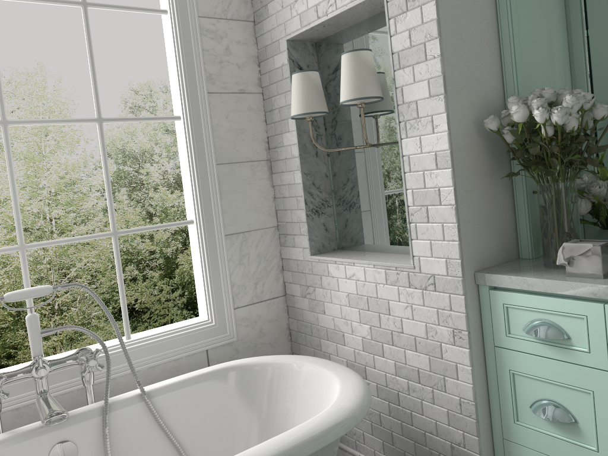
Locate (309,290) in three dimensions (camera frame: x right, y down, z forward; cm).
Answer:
(3, 44, 273)

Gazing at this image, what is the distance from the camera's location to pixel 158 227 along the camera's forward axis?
2.53 meters

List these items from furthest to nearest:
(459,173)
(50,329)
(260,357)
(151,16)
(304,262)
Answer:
1. (151,16)
2. (304,262)
3. (260,357)
4. (50,329)
5. (459,173)

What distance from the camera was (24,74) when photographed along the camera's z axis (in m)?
6.75

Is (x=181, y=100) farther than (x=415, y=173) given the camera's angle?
Yes

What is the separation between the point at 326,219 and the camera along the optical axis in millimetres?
2735

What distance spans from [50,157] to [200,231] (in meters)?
5.18

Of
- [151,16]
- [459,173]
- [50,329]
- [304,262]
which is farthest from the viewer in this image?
[151,16]

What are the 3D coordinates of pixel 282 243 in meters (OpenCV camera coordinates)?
(-0.12, 0.21, 2.88)

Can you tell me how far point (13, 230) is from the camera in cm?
664

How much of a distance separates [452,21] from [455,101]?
0.29m

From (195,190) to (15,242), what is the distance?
202 inches

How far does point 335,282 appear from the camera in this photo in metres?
2.53

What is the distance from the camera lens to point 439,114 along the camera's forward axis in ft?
6.30

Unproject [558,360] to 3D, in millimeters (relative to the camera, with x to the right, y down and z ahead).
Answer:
(845, 512, 1748)

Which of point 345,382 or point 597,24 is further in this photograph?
point 597,24

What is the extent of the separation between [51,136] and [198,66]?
5116mm

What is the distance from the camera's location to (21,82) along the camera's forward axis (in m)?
6.73

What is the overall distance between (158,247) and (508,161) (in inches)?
252

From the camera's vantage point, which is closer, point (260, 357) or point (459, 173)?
point (459, 173)

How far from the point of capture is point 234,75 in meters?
2.76

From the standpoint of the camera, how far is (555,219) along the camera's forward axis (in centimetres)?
184

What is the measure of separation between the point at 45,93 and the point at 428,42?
20.8ft
